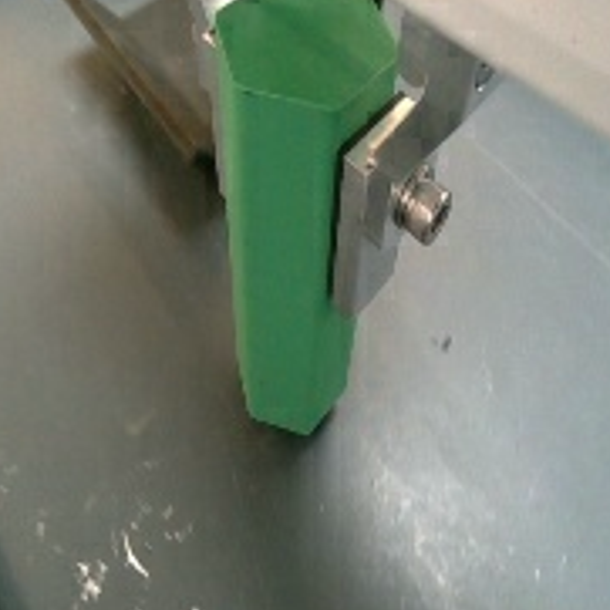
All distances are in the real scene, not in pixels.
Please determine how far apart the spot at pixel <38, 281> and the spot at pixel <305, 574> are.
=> Around 0.143 meters.
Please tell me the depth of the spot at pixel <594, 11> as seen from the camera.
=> Around 0.065 meters.
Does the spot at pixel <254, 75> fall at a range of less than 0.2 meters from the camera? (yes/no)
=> Yes.
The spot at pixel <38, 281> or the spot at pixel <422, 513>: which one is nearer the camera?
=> The spot at pixel <422, 513>.
